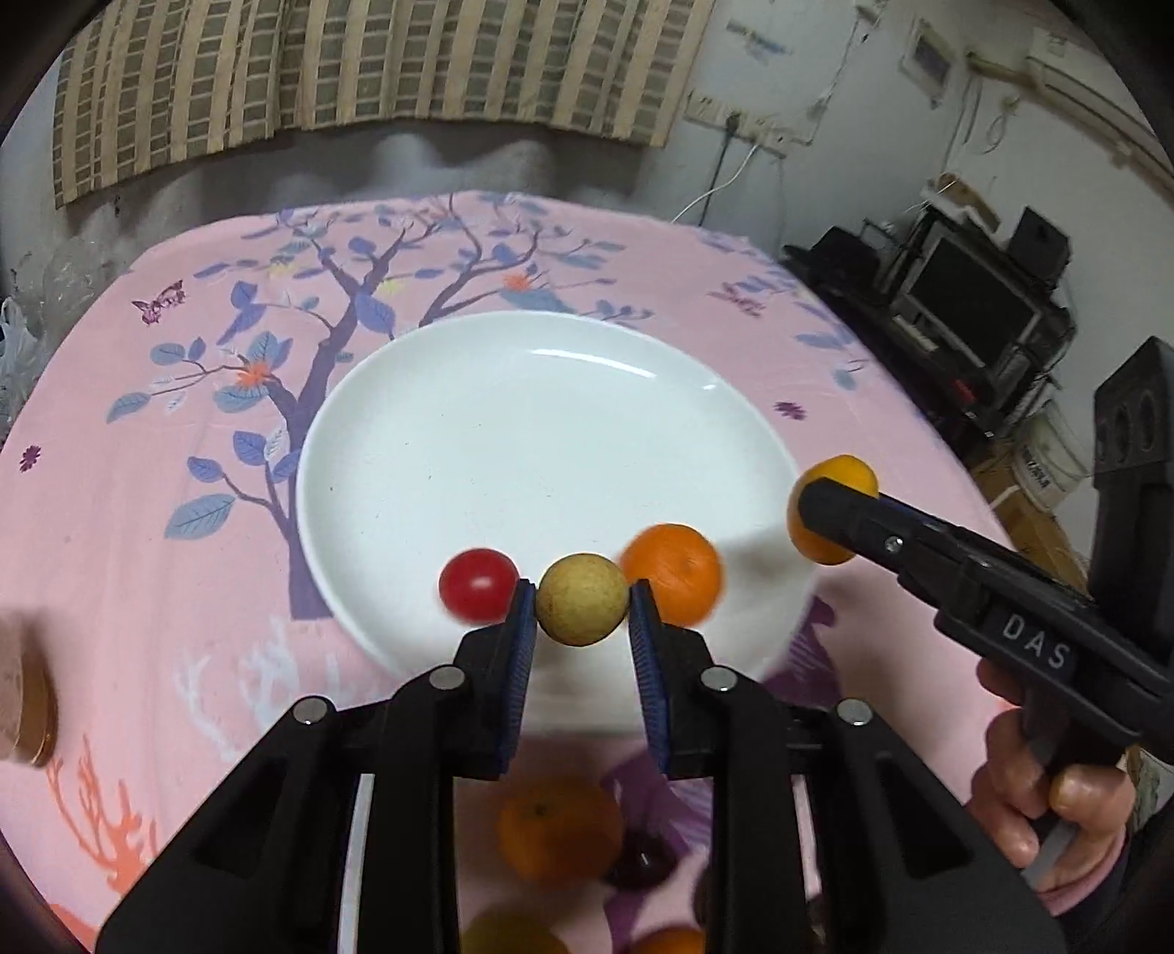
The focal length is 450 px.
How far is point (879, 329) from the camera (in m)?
0.895
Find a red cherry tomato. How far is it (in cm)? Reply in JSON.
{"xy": [479, 583], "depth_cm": 16.1}
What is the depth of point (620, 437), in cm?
26.7
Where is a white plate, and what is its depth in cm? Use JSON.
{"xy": [529, 425], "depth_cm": 25.5}
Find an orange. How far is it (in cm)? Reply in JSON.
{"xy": [672, 572], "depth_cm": 17.1}
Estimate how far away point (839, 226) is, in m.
1.095
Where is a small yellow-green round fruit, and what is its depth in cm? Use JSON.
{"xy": [582, 598], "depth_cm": 11.0}
